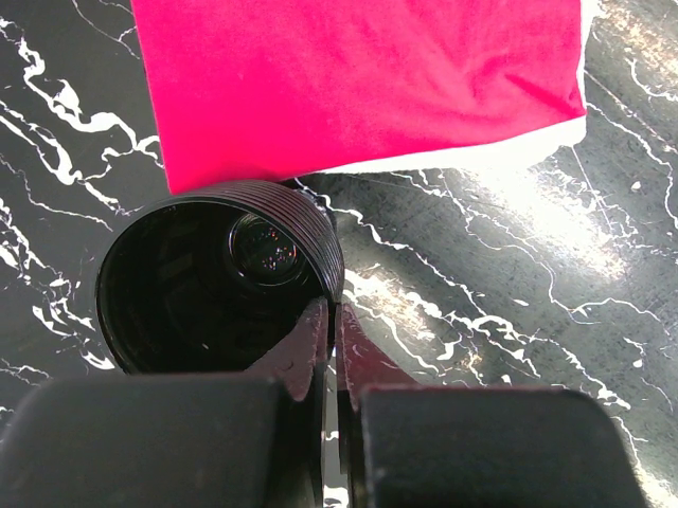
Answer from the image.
Prompt: how far away is pixel (598, 206) from the camera in this shot
(in centimeters)
Response: 26.6cm

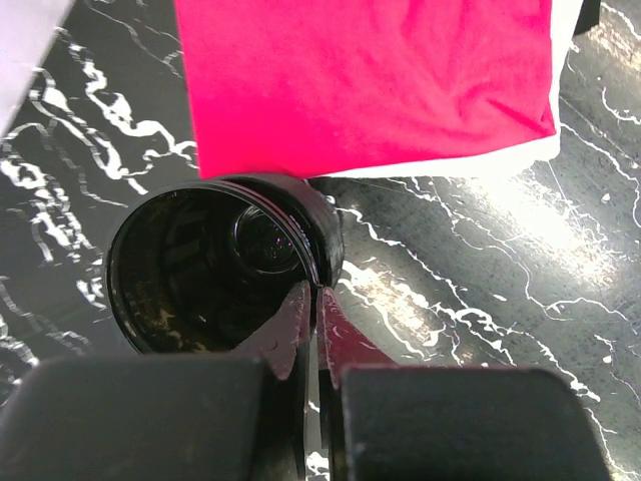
Prompt: how far away is pixel (455, 49) from the camera in this shot
(in centimeters)
Response: 22.2cm

